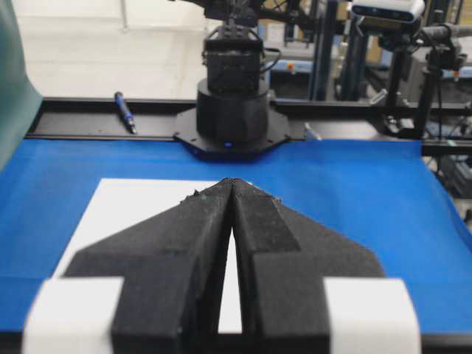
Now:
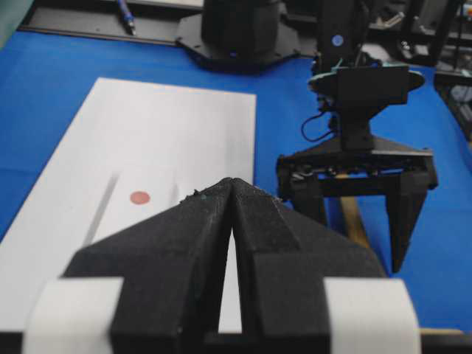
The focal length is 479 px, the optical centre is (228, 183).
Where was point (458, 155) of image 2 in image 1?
[452, 226]
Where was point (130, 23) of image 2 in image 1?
[130, 122]
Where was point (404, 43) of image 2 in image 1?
[390, 118]
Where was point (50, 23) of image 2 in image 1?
[55, 129]
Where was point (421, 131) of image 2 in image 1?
[414, 204]
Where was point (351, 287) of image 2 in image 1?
on the gripper
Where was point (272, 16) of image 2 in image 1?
[261, 106]
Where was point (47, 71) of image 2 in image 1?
[54, 176]
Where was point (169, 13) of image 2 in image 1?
[166, 109]
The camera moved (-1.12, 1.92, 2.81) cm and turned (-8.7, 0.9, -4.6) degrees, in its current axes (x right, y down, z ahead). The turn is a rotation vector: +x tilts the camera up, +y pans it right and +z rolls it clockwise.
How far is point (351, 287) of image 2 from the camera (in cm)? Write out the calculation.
In image 1: it moves with the camera, so can't triangulate
Estimated depth ≈ 5.6 cm
